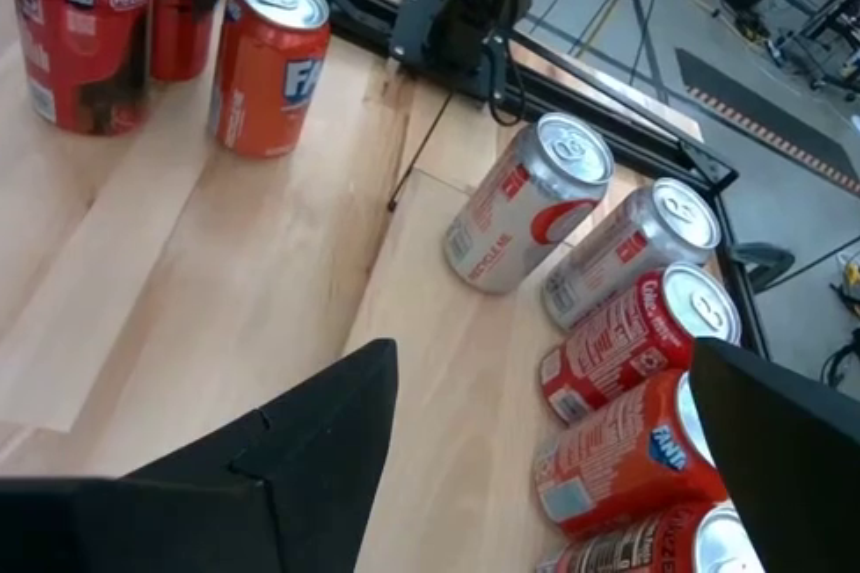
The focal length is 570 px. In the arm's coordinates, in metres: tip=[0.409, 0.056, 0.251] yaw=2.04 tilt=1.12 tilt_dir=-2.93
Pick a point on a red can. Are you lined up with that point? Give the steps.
Red can: pixel (276, 11)
Going straight down, the gripper lands: below the picture
Error right in the picture ≈ -0.096 m
Error up in the picture ≈ 0.283 m
Picture right, in the arm's axes = (cos(yaw), sin(yaw)) = (cos(2.04), sin(2.04)) = (-0.452, 0.892)
Picture up, in the arm's axes = (-sin(yaw), cos(yaw)) = (-0.892, -0.452)
Move = error right · picture right + error up · picture up = -0.096 · (-0.452, 0.892) + 0.283 · (-0.892, -0.452) = (-0.209, -0.214) m
Target = tip + move = (0.409, 0.056) + (-0.209, -0.214) = (0.200, -0.158) m
Distance to move = √((-0.209)² + (-0.214)²) = 0.299 m
Lined up (within 0.02 m)? 0.299 ≥ 0.02, so no
